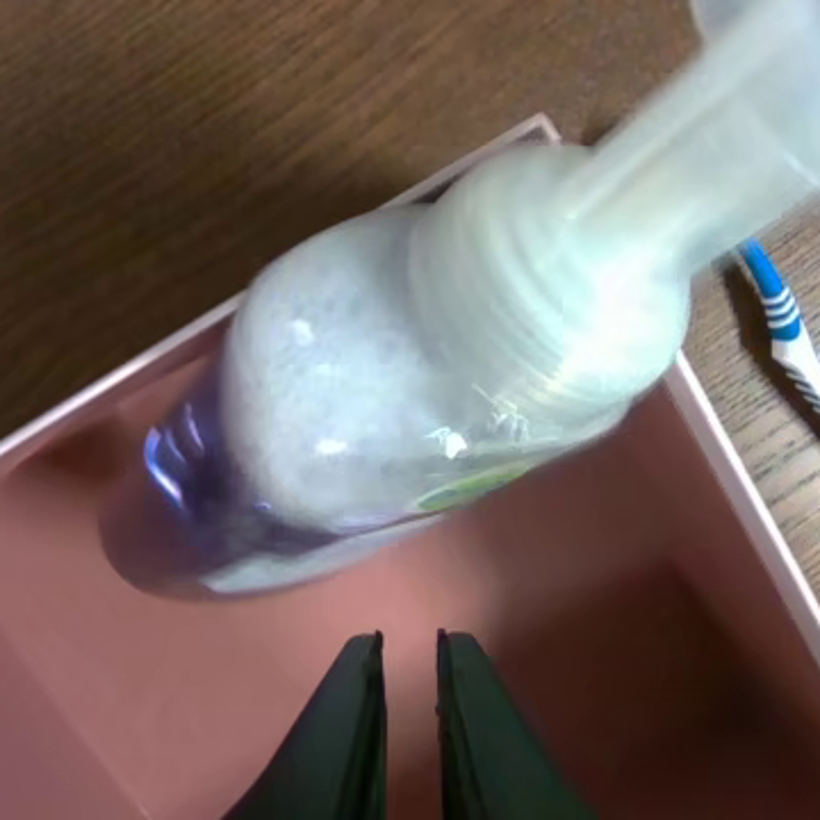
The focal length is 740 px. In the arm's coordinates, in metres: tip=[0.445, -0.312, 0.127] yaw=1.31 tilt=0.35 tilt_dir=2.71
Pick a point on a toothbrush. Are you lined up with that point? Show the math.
Toothbrush: at (793, 351)
Where the gripper would land: (388, 472)
Offset right in the picture ≈ 0.120 m
Offset up in the picture ≈ 0.038 m
Picture right, in the arm's axes = (cos(yaw), sin(yaw)) = (cos(1.31), sin(1.31)) = (0.258, 0.966)
Picture up, in the arm's axes = (-sin(yaw), cos(yaw)) = (-0.966, 0.258)
Move = offset right · picture right + offset up · picture up = 0.120 · (0.258, 0.966) + 0.038 · (-0.966, 0.258) = (-0.006, 0.126) m
Target = tip + move = (0.445, -0.312) + (-0.006, 0.126) = (0.439, -0.186) m
Length of the move = √((-0.006)² + 0.126²) = 0.126 m
Lined up (within 0.02 m)? 0.126 ≥ 0.02, so no
